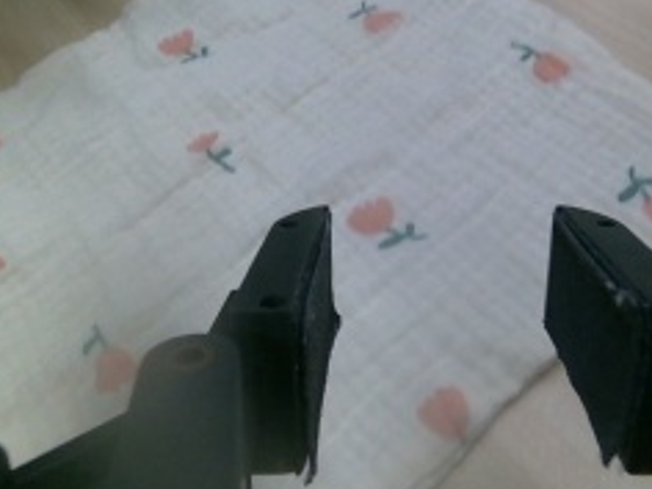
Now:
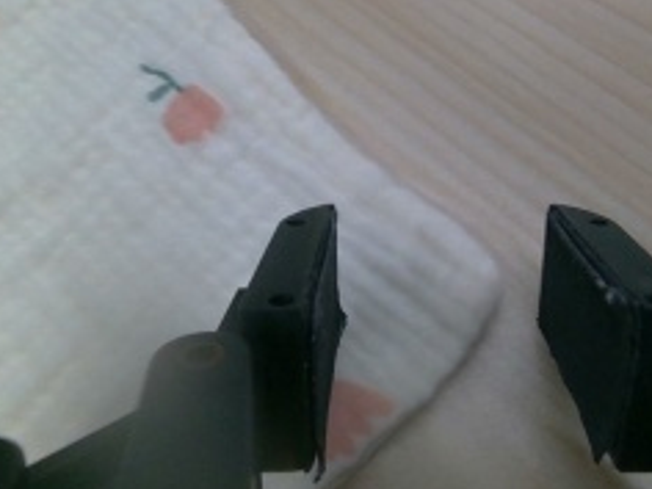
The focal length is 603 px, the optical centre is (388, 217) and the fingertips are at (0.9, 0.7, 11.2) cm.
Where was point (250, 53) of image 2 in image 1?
[581, 36]
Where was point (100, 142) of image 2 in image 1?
[493, 81]
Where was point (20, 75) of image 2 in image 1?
[427, 48]
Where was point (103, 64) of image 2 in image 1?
[484, 42]
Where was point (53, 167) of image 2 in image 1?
[465, 94]
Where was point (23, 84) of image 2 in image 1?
[430, 53]
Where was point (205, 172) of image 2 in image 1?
[563, 97]
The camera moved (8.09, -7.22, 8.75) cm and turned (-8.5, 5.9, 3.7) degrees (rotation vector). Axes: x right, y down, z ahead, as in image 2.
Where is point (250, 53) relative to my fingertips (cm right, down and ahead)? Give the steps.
Same point in image 1: (581, 36)
Lens distortion: small
With the camera's turn undone = (581, 36) rotated by (8.5, -5.9, -3.7) degrees = (508, -71)
Shift in x = 508 - 250 = 258 px
Pixels from centre = 508 - 388 = 120 px
Depth = (focal length * move right - pixels from centre * move ahead) / shift = (603 * 8.09 - 120 * 8.75) / 258 = (4878.27 - 1050) / 258 = 3828.27 / 258 = 14.8 cm
Right of the camera = (x - centre x) * depth / focal length = (250 - 388) * 14.8 / 603 = -3.4 cm
Down from the camera = (y - centre y) * depth / focal length = (53 - 217) * 14.8 / 603 = -4.0 cm
From the fingertips = (right, down, depth) - fingertips = (-3.4, -4.0, 14.8) - (0.9, 0.7, 11.2) = (-4.3, -4.7, 3.6) cm
Would the fingertips close on that exact spot? no
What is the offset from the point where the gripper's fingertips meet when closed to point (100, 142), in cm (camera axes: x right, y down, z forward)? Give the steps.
Same point in image 1: (493, 81)
Lens distortion: small
With the camera's turn undone = (493, 81) rotated by (8.5, -5.9, -3.7) degrees = (421, -20)
Shift in x = 421 - 100 = 321 px
Pixels from centre = 421 - 388 = 33 px
Depth = (focal length * move right - pixels from centre * move ahead) / shift = (603 * 8.09 - 33 * 8.75) / 321 = (4878.27 - 288.75) / 321 = 4589.52 / 321 = 14.3 cm
Right of the camera = (x - centre x) * depth / focal length = (100 - 388) * 14.3 / 603 = -6.8 cm
Down from the camera = (y - centre y) * depth / focal length = (142 - 217) * 14.3 / 603 = -1.8 cm
From the fingertips = (right, down, depth) - fingertips = (-6.8, -1.8, 14.3) - (0.9, 0.7, 11.2) = (-7.7, -2.5, 3.1) cm
Would the fingertips close on that exact spot? no
